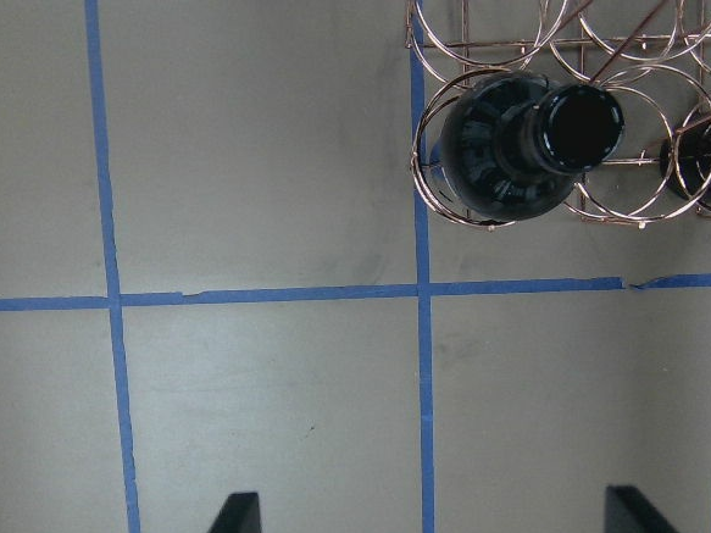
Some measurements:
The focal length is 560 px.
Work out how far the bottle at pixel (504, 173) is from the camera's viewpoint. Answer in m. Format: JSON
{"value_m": 0.250}
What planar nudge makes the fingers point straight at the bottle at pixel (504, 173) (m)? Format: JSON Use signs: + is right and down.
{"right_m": 0.040, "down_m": -0.103}
